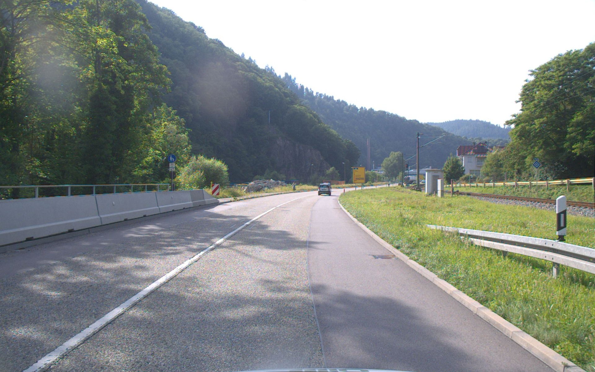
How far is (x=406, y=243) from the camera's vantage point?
12.0 meters

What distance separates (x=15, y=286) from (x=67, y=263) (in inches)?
79.4

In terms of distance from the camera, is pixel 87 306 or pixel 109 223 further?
pixel 109 223

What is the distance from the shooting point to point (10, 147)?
70.1ft

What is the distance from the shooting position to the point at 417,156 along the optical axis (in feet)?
221

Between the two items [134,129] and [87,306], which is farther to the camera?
[134,129]

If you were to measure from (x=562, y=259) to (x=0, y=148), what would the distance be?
2065cm

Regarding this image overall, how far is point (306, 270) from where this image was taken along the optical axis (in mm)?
9120

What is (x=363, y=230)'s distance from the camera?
56.3 feet

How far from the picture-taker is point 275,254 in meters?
11.0

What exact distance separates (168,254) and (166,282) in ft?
10.4

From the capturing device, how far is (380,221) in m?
18.0

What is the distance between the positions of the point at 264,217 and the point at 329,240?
366 inches

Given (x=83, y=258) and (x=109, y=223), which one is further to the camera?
(x=109, y=223)

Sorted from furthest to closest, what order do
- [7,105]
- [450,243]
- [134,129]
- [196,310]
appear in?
[134,129] → [7,105] → [450,243] → [196,310]

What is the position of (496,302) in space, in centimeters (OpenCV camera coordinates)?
(241, 141, 622)

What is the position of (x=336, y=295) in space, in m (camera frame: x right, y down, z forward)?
(0.48, 1.50, 7.00)

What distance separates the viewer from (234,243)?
12.9 meters

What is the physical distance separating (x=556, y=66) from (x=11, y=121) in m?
46.8

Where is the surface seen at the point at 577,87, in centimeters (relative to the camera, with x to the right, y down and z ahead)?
(2538, -843, 4621)

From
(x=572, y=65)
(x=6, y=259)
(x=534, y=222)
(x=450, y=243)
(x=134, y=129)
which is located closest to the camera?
(x=6, y=259)

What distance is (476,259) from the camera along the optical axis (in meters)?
8.98

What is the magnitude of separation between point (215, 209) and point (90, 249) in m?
17.1
